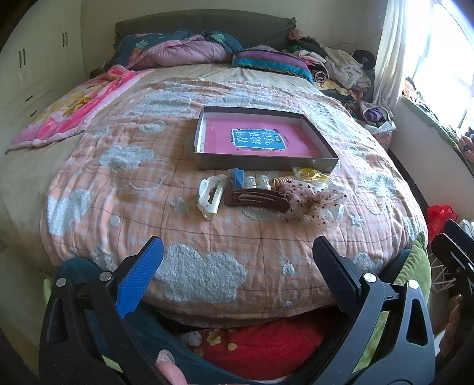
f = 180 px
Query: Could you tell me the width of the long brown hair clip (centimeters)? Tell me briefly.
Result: About 3.1 cm, judging by the image.
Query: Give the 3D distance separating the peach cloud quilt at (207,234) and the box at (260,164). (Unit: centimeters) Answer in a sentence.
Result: It comes to 16.5 cm.
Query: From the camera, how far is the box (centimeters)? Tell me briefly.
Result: Roughly 34.2 cm from the viewpoint.
